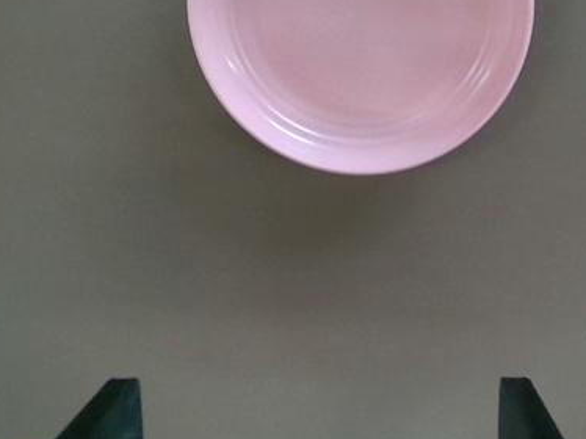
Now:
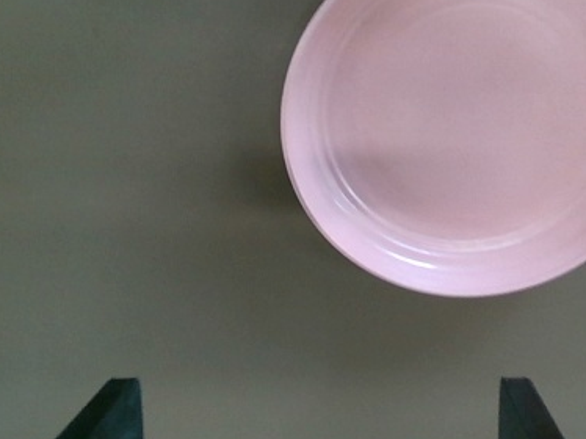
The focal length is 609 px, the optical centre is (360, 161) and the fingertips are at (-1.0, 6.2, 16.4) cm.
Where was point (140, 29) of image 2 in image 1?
out of view
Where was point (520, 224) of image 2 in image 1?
[412, 112]
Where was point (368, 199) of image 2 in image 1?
[279, 90]
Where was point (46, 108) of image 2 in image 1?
out of view
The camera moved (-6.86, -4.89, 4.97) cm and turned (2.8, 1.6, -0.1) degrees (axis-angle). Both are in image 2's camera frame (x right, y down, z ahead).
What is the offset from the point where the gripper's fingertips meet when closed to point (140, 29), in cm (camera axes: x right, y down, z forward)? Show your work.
In image 1: out of view, so can't triangulate
Estimated depth ~ 30.7 cm
Right of the camera = (x - centre x) * depth / focal length = (140 - 360) * 30.7 / 609 = -11.1 cm
Down from the camera = (y - centre y) * depth / focal length = (29 - 161) * 30.7 / 609 = -6.7 cm
Offset = (right, down, depth) - fingertips = (-11.1, -6.7, 30.7) - (-1.0, 6.2, 16.4) = (-10.1, -12.9, 14.3) cm
Between the fingers? no
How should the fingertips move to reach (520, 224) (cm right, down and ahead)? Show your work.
In image 1: (412, 112)
Lens distortion: small
With the camera's turn undone = (412, 112) rotated by (-2.8, -1.6, 0.1) degrees = (395, 142)
Disparity in x = 395 - 520 = -125 px
Pixels from centre = 395 - 360 = 35 px
Depth = (focal length * move right - pixels from centre * move ahead) / disparity = (609 * (-6.86) - 35 * 4.97) / (-125) = (-4177.74 - 173.95) / (-125) = -4351.69 / (-125) = 34.8 cm
Right of the camera = (x - centre x) * depth / focal length = (520 - 360) * 34.8 / 609 = 9.1 cm
Down from the camera = (y - centre y) * depth / focal length = (224 - 161) * 34.8 / 609 = 3.6 cm
Offset = (right, down, depth) - fingertips = (9.1, 3.6, 34.8) - (-1.0, 6.2, 16.4) = (10.1, -2.6, 18.4) cm
Between the fingers? no
